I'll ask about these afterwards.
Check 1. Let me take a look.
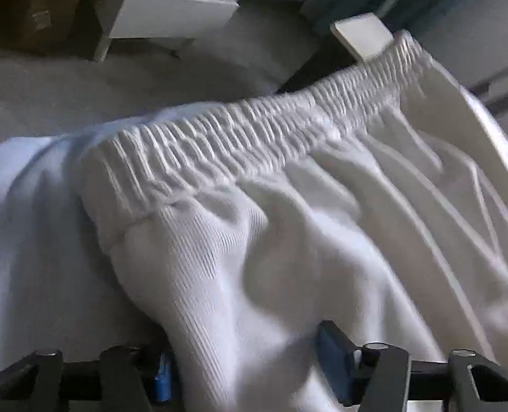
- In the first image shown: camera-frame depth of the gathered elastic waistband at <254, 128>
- Close to 211 millimetres.
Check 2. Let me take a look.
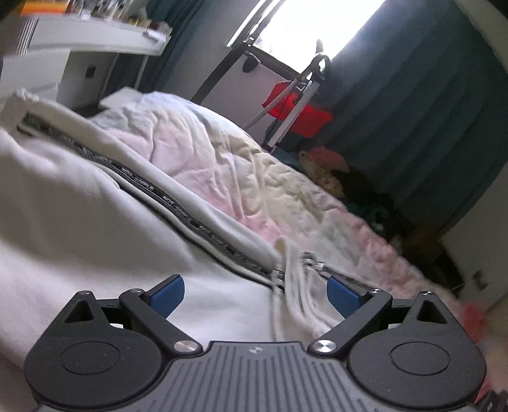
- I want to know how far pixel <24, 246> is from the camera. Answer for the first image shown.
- About 148 millimetres from the camera.
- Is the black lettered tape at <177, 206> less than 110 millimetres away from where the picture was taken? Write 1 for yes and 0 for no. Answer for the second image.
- 0
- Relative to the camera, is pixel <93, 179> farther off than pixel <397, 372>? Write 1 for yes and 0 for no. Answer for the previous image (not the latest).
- 1
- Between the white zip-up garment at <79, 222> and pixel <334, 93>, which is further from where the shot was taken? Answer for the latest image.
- The farther one is pixel <334, 93>.
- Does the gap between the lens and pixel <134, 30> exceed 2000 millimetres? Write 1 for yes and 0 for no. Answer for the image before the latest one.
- 0
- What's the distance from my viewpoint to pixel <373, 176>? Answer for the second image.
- The camera is 1484 millimetres from pixel <373, 176>.
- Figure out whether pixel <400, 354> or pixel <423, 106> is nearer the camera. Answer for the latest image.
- Pixel <400, 354> is nearer.
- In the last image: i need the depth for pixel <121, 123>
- Maybe 345 millimetres.
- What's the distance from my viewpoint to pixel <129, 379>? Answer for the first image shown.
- The camera is 80 millimetres from pixel <129, 379>.
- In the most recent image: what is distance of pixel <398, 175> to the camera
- Depth: 1419 millimetres.
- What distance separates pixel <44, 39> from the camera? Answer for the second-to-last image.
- Pixel <44, 39> sits about 891 millimetres away.
